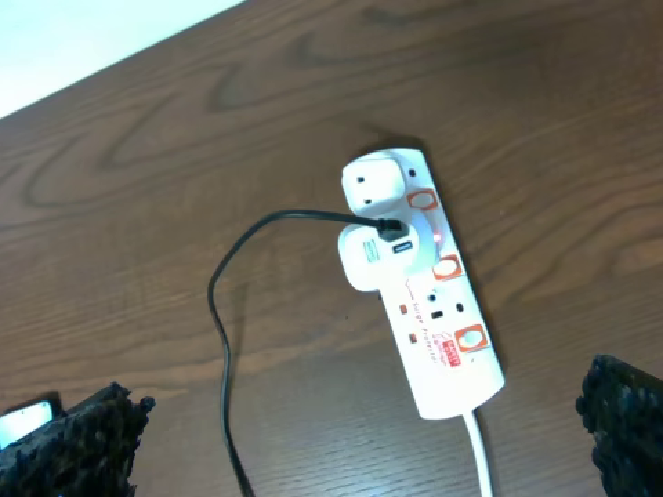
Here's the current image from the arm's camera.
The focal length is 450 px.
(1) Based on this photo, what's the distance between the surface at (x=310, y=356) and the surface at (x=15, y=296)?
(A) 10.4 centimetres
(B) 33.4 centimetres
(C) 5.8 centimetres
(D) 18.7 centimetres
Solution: B
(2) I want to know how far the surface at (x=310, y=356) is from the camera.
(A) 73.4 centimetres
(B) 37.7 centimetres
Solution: B
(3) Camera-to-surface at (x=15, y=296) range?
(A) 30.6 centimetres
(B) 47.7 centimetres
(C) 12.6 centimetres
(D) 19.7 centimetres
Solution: B
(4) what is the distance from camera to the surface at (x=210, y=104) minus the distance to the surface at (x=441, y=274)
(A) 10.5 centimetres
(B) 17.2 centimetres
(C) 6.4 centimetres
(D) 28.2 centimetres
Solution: A
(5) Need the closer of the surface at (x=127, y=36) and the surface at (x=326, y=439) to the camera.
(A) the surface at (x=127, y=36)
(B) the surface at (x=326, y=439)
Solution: B
